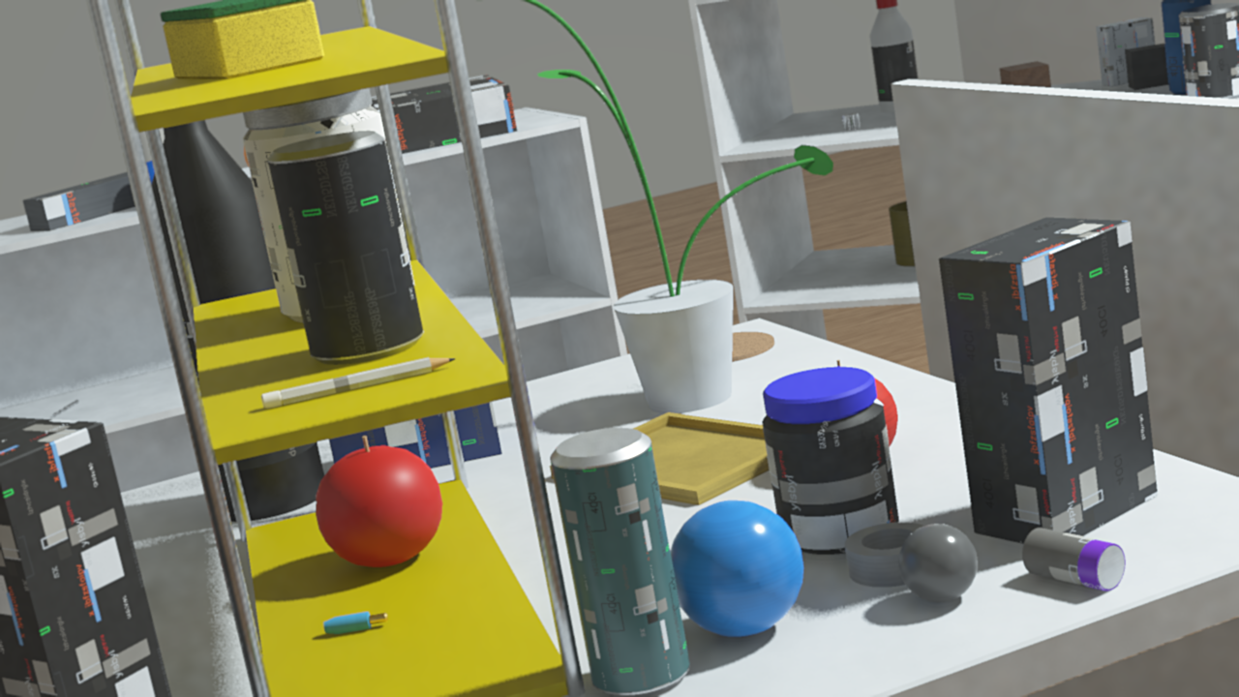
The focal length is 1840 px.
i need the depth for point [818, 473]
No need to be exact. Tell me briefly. Close to 4 ft.
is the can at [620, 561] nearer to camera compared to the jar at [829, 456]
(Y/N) Y
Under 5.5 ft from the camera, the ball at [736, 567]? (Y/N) Y
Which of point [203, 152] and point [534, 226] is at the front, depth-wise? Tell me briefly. That would be point [203, 152].
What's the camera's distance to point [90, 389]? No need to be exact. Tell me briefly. That's 8 ft.
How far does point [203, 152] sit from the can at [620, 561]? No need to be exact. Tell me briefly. I'd say 2 ft.
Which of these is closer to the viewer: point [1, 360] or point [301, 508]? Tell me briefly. I'd say point [301, 508].
